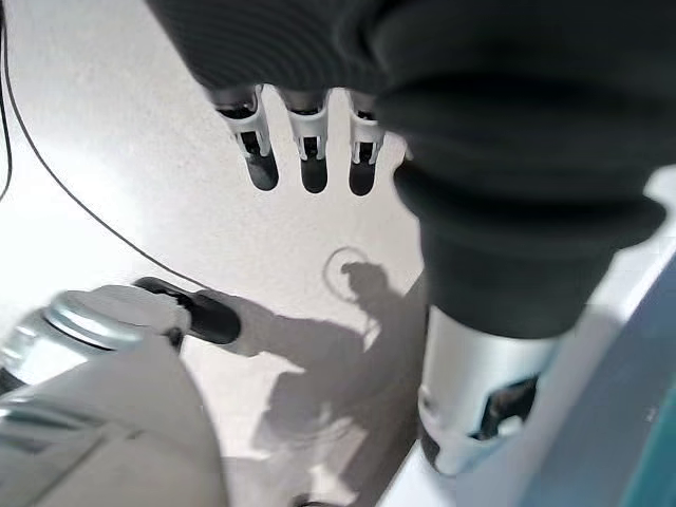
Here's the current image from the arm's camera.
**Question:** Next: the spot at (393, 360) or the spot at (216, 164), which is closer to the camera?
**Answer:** The spot at (216, 164)

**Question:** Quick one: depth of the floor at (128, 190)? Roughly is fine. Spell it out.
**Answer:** Five hundred eighty millimetres

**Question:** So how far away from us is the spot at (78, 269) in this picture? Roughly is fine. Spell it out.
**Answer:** Five hundred forty-nine millimetres

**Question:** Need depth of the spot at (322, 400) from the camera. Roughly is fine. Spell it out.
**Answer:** Six hundred seventy-eight millimetres

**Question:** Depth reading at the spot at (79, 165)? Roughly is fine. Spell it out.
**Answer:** Five hundred fifty-eight millimetres

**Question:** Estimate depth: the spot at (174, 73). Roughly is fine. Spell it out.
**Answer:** Six hundred three millimetres

